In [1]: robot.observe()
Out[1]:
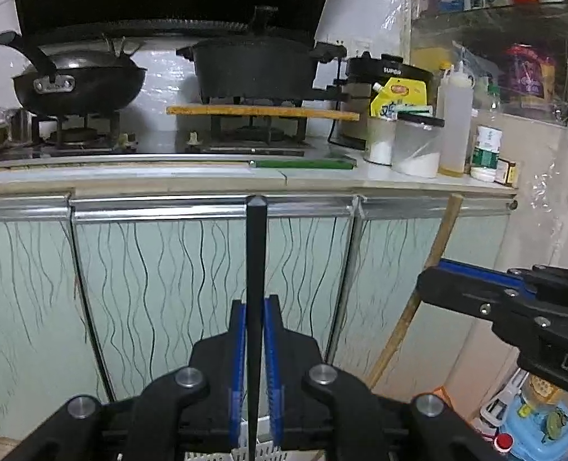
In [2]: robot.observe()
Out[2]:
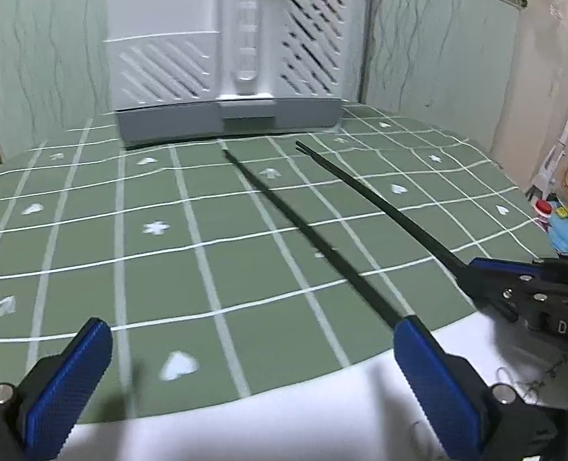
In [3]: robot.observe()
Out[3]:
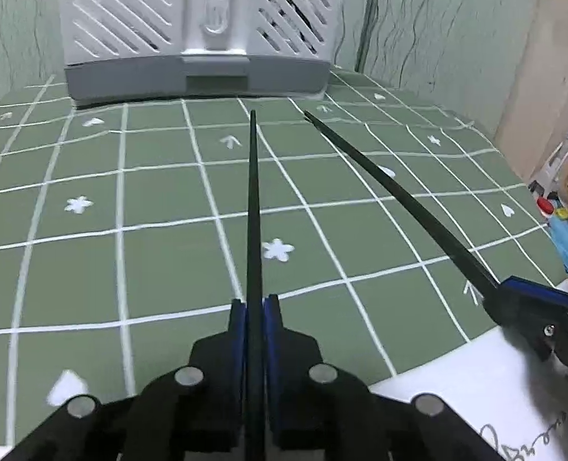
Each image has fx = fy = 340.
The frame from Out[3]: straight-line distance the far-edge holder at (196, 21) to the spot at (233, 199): 167 millimetres
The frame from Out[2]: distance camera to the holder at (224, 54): 288 millimetres
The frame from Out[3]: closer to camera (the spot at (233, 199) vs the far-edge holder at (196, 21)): The spot at (233, 199)
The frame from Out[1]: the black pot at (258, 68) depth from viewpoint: 642 millimetres
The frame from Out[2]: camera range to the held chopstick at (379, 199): 261 millimetres
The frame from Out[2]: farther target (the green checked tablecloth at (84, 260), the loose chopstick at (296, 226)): The loose chopstick
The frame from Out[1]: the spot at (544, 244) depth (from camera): 594 millimetres
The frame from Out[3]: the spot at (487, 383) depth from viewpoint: 123 millimetres
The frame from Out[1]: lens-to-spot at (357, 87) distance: 859 millimetres
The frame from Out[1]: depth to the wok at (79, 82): 522 millimetres
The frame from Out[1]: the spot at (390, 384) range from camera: 772 millimetres
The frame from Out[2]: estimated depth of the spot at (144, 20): 256 millimetres
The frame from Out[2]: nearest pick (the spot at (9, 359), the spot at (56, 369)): The spot at (56, 369)
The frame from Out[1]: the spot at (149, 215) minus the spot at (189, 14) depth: -321 millimetres
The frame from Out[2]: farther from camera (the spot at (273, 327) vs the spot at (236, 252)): The spot at (236, 252)
